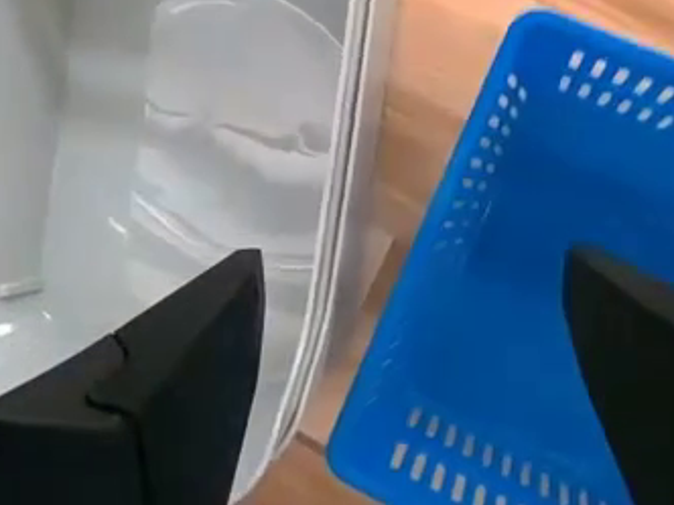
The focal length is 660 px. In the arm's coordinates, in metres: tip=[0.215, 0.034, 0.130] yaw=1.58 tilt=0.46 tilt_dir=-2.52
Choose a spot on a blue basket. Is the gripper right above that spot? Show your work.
Blue basket: pixel (524, 252)
Spot straight below the gripper: (494, 214)
Error right in the image ≈ 0.012 m
Error up in the image ≈ -0.014 m
Image right, in the arm's axes = (cos(yaw), sin(yaw)) = (cos(1.58), sin(1.58)) = (-0.009, 1.000)
Image up, in the arm's axes = (-sin(yaw), cos(yaw)) = (-1.000, -0.009)
Move = error right * image right + error up * image up = 0.012 * (-0.009, 1.000) + (-0.014) * (-1.000, -0.009) = (0.014, 0.012) m
Goal = tip + move = (0.215, 0.034) + (0.014, 0.012) = (0.229, 0.046) m
Length of the move = sqrt(0.014^2 + 0.012^2) = 0.018 m
Lined up (within 0.02 m)? 0.018 < 0.02, so yes
